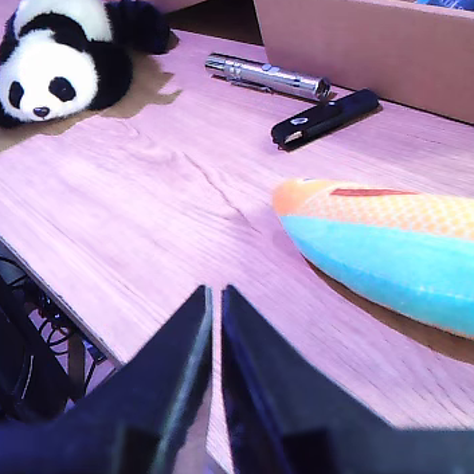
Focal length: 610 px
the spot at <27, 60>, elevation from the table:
2.1 inches.
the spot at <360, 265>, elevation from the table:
1.3 inches.
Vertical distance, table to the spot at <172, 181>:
0.0 inches.
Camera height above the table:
8.6 inches.
